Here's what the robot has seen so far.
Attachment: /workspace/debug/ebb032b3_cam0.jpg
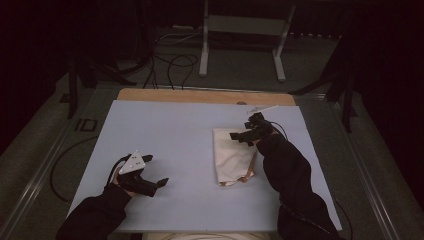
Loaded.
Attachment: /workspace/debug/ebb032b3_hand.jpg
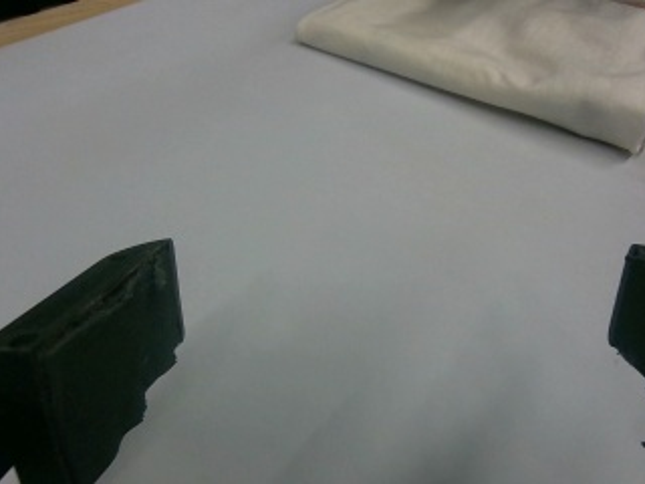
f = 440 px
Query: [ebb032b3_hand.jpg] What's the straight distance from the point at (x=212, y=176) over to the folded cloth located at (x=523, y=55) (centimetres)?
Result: 19.1cm
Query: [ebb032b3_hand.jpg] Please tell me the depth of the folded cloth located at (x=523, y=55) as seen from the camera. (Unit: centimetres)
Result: 24.8cm
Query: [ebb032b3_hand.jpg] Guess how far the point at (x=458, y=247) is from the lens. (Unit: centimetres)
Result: 17.5cm
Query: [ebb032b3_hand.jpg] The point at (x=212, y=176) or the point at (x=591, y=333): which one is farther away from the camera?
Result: The point at (x=212, y=176)
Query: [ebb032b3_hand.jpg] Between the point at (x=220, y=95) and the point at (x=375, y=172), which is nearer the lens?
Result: The point at (x=375, y=172)
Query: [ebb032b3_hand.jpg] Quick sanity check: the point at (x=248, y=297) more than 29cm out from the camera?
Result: No
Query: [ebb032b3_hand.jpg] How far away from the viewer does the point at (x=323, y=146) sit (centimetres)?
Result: 22.2cm
